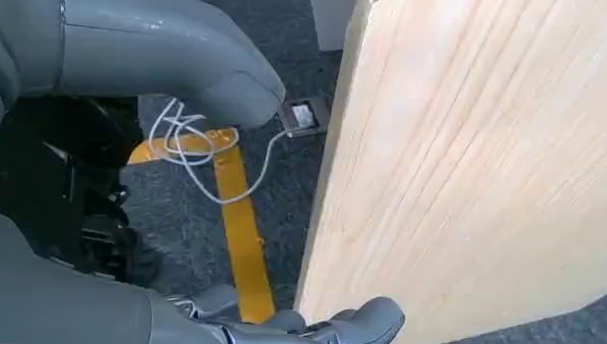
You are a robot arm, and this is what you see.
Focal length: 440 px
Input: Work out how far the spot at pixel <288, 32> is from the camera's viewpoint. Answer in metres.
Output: Roughly 1.381 metres.
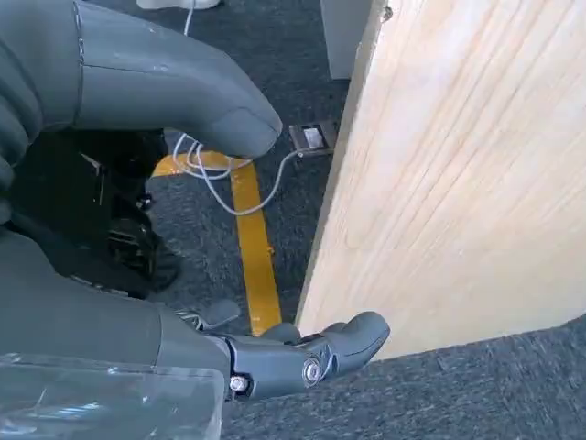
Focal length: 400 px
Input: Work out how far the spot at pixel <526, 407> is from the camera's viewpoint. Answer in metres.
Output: Roughly 0.783 metres.
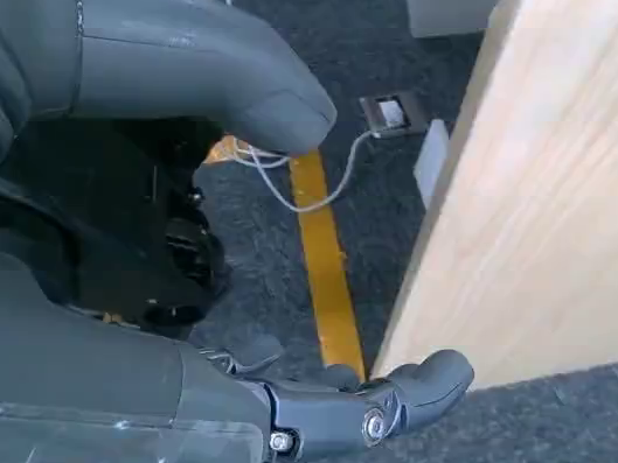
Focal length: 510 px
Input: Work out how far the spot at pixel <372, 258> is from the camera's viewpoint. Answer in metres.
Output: Roughly 0.944 metres.
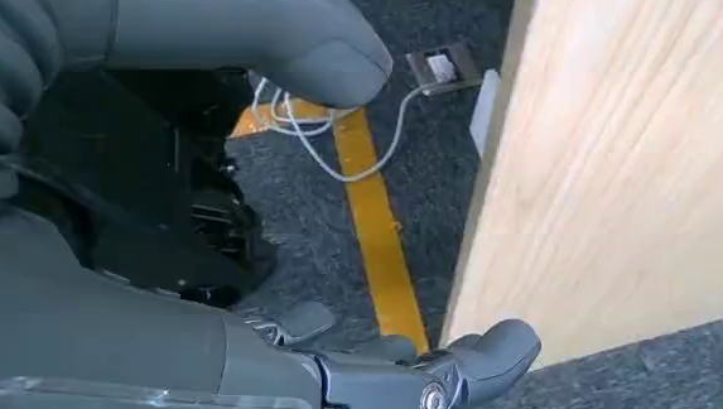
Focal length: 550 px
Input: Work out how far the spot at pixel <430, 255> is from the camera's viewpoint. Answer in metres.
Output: Roughly 0.901 metres.
